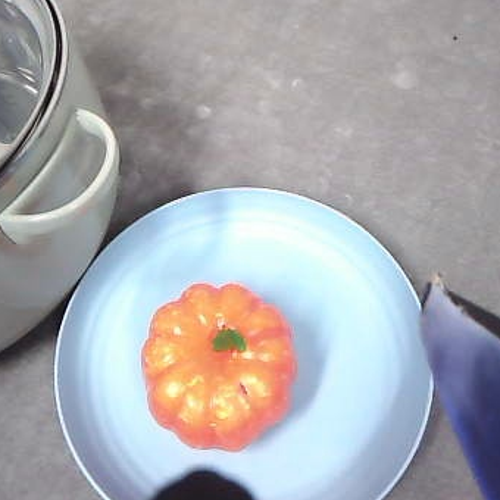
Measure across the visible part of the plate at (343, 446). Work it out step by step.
Real span: about 16.3 cm
Opposite edges: (243, 188), (243, 484)
Span in pixels = 484 - 188 = 296 px
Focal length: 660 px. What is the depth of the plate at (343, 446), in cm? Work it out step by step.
Depth = focal length * real span / span in pixels = 660 * 16.3 / 296 = 36.3 cm
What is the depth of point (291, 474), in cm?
33.3
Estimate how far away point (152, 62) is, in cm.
51.1
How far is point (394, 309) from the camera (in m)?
0.366
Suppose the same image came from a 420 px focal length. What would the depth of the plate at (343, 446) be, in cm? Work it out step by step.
Depth = focal length * real span / span in pixels = 420 * 16.3 / 296 = 23.1 cm
